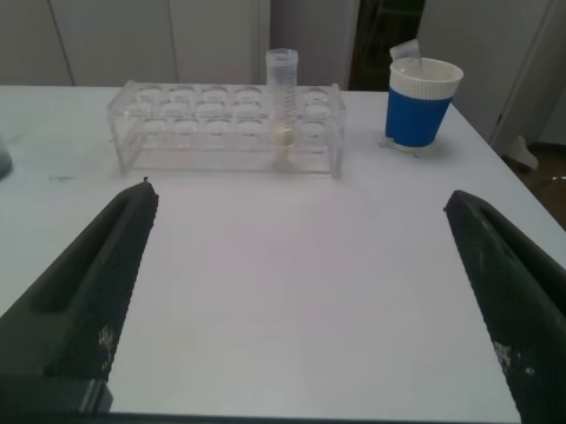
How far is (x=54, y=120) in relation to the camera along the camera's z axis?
504mm

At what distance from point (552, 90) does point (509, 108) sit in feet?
1.19

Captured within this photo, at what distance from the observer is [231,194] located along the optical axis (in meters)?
0.39

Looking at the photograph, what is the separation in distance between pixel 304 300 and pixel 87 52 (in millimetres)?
1393

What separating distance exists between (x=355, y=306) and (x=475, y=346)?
0.08 meters

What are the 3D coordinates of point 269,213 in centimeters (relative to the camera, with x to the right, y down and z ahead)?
(-1.3, 0.2, 36.6)

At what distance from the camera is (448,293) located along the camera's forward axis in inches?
11.78

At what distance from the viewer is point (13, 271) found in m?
0.30

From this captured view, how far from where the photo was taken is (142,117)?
1.261 feet

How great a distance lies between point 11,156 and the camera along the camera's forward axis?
0.43 meters

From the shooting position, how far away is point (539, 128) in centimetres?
184.0

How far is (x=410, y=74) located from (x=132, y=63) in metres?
1.18

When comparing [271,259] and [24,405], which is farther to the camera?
[271,259]

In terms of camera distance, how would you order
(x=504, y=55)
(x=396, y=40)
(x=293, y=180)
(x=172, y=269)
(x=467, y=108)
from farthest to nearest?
1. (x=396, y=40)
2. (x=467, y=108)
3. (x=504, y=55)
4. (x=293, y=180)
5. (x=172, y=269)

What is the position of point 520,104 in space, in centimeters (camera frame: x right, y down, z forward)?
(95.8, -43.5, 157.2)

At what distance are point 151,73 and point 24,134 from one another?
0.97 metres

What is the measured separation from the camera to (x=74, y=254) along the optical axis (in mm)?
87

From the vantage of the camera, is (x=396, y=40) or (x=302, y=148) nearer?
(x=302, y=148)

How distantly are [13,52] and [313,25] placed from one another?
0.98 metres

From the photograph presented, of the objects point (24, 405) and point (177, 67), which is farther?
point (177, 67)

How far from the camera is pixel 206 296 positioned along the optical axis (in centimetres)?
28.8

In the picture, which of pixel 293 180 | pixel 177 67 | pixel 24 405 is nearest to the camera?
pixel 24 405

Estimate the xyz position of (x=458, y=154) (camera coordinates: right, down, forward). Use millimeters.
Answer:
(209, -68, 465)
